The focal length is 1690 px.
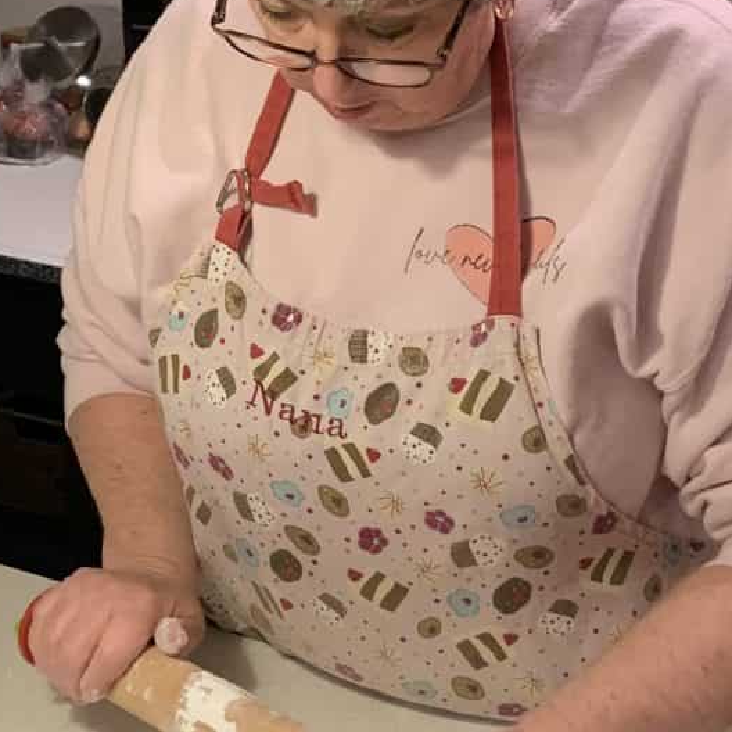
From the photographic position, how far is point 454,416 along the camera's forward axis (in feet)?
3.48

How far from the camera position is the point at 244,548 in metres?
1.19

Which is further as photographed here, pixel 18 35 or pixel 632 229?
pixel 18 35

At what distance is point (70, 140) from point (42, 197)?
190 mm

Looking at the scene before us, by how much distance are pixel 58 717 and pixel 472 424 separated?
348 millimetres

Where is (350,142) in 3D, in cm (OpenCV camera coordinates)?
(-1, -15, 112)

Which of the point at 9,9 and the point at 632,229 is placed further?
the point at 9,9

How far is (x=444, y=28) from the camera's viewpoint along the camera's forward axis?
999mm

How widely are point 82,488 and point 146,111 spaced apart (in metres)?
1.00

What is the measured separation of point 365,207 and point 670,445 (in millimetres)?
248

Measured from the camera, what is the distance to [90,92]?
2.39 meters

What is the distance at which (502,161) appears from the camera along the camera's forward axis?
107 cm

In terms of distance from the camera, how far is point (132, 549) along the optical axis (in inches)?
48.1

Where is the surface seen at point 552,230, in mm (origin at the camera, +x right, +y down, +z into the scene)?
(116, -85, 1058)

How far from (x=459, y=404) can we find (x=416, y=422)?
1.2 inches

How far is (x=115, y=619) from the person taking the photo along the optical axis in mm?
1108

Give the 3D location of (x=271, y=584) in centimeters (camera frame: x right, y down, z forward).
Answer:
(-7, 15, 119)

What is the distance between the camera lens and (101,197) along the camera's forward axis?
4.10ft

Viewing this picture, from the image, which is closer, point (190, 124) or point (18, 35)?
point (190, 124)

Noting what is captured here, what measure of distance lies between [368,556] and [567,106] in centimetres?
32

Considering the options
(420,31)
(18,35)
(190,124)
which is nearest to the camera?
(420,31)

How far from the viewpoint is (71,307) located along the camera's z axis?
130 cm

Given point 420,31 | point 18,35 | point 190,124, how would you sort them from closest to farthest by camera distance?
point 420,31, point 190,124, point 18,35
